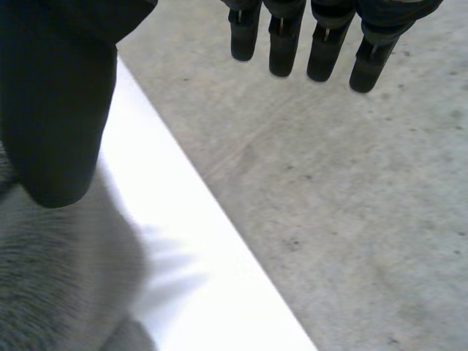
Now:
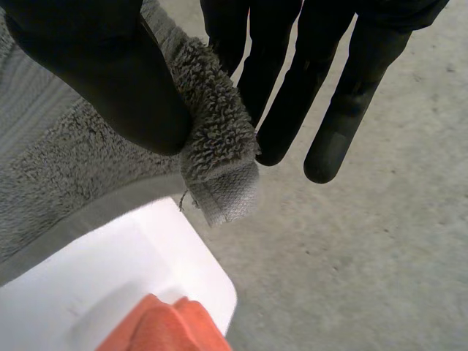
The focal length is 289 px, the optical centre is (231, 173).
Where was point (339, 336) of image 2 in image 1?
out of view
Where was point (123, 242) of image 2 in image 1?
out of view
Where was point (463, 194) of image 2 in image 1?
out of view
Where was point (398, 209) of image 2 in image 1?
out of view
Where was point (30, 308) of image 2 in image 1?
out of view
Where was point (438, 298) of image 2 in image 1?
out of view
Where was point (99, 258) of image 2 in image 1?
out of view
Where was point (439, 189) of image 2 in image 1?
out of view
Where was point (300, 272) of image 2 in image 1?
out of view
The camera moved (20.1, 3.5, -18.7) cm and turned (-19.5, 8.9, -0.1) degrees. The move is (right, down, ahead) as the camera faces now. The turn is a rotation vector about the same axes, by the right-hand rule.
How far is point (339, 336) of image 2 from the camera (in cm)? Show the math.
Match in image 1: out of view, so can't triangulate
Estimated depth ≈ 68.3 cm
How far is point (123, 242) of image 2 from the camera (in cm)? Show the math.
Match in image 1: out of view, so can't triangulate
Estimated depth ≈ 50.4 cm
